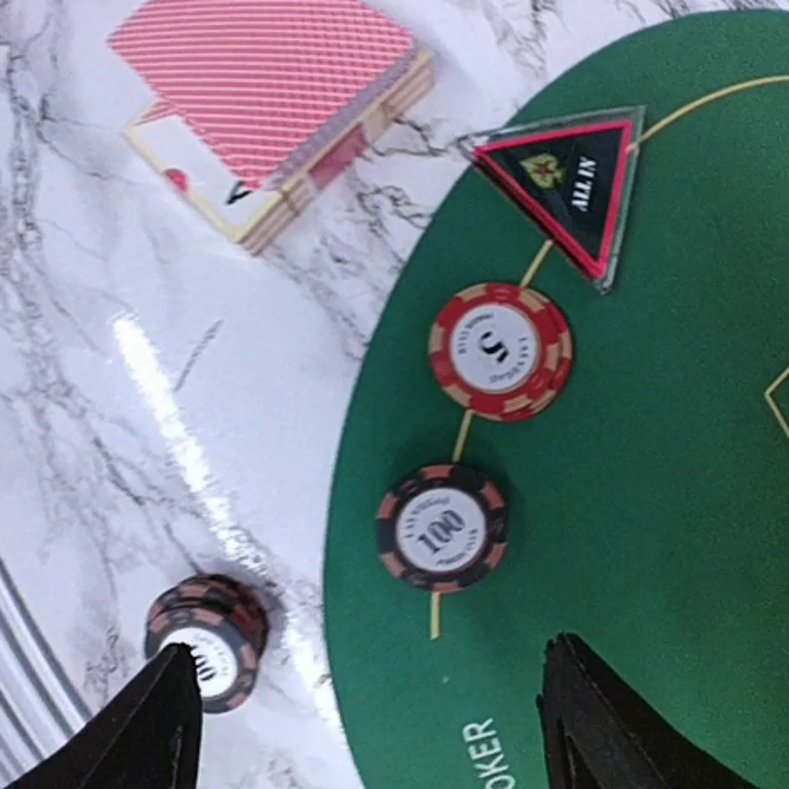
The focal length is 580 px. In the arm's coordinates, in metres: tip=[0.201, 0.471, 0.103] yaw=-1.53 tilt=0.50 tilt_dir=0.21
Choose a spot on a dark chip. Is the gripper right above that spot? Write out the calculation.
Dark chip: at (443, 526)
Going straight down, the gripper lands at: (392, 563)
Error right in the image: about 0.015 m
Error up in the image: about 0.011 m
Image right, in the arm's axes = (cos(yaw), sin(yaw)) = (cos(-1.53), sin(-1.53)) = (0.041, -0.999)
Image up, in the arm's axes = (-sin(yaw), cos(yaw)) = (0.999, 0.041)
Move = error right * image right + error up * image up = 0.015 * (0.041, -0.999) + 0.011 * (0.999, 0.041) = (0.012, -0.015) m
Goal = tip + move = (0.201, 0.471) + (0.012, -0.015) = (0.213, 0.456) m
Length of the move = sqrt(0.012^2 + (-0.015)^2) = 0.019 m
Lined up (within 0.02 m)? 0.019 < 0.02, so yes
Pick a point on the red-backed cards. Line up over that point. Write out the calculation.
Red-backed cards: at (263, 69)
Going straight down, the gripper lands at: (392, 563)
Error right in the image: about -0.035 m
Error up in the image: about 0.149 m
Image right, in the arm's axes = (cos(yaw), sin(yaw)) = (cos(-1.53), sin(-1.53)) = (0.041, -0.999)
Image up, in the arm's axes = (-sin(yaw), cos(yaw)) = (0.999, 0.041)
Move = error right * image right + error up * image up = -0.035 * (0.041, -0.999) + 0.149 * (0.999, 0.041) = (0.147, 0.041) m
Goal = tip + move = (0.201, 0.471) + (0.147, 0.041) = (0.348, 0.512) m
Length of the move = sqrt(0.147^2 + 0.041^2) = 0.153 m
Lined up before moving (within 0.02 m)? 0.153 >= 0.02, so no
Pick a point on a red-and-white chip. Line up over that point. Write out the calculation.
Red-and-white chip: at (501, 349)
Going straight down, the gripper lands at: (392, 563)
Error right in the image: about 0.034 m
Error up in the image: about 0.065 m
Image right, in the arm's axes = (cos(yaw), sin(yaw)) = (cos(-1.53), sin(-1.53)) = (0.041, -0.999)
Image up, in the arm's axes = (-sin(yaw), cos(yaw)) = (0.999, 0.041)
Move = error right * image right + error up * image up = 0.034 * (0.041, -0.999) + 0.065 * (0.999, 0.041) = (0.066, -0.031) m
Goal = tip + move = (0.201, 0.471) + (0.066, -0.031) = (0.267, 0.440) m
Length of the move = sqrt(0.066^2 + (-0.031)^2) = 0.073 m
Lined up before moving (within 0.02 m)? 0.073 >= 0.02, so no
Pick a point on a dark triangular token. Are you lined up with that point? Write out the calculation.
Dark triangular token: at (565, 170)
Going straight down, the gripper lands at: (392, 563)
Error right in the image: about 0.059 m
Error up in the image: about 0.125 m
Image right, in the arm's axes = (cos(yaw), sin(yaw)) = (cos(-1.53), sin(-1.53)) = (0.041, -0.999)
Image up, in the arm's axes = (-sin(yaw), cos(yaw)) = (0.999, 0.041)
Move = error right * image right + error up * image up = 0.059 * (0.041, -0.999) + 0.125 * (0.999, 0.041) = (0.127, -0.054) m
Goal = tip + move = (0.201, 0.471) + (0.127, -0.054) = (0.328, 0.417) m
Length of the move = sqrt(0.127^2 + (-0.054)^2) = 0.138 m
Lined up (within 0.02 m)? 0.138 >= 0.02, so no
